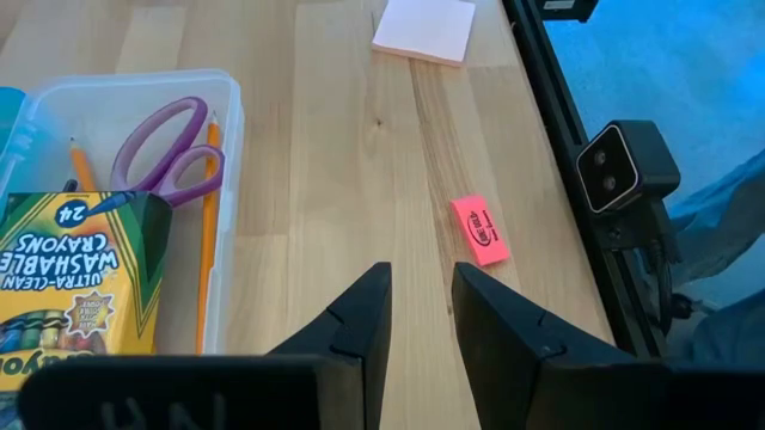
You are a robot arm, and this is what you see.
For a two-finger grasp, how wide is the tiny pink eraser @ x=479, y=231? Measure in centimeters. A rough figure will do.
About 2 centimeters

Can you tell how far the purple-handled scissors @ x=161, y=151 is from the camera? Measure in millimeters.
About 265 millimeters

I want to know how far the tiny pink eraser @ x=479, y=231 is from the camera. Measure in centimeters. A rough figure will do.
About 24 centimeters

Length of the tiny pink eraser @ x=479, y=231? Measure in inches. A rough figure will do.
About 2 inches

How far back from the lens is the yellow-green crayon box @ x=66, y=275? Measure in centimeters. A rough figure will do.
About 18 centimeters

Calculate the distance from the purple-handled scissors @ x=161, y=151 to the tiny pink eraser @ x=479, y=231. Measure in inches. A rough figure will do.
About 9 inches

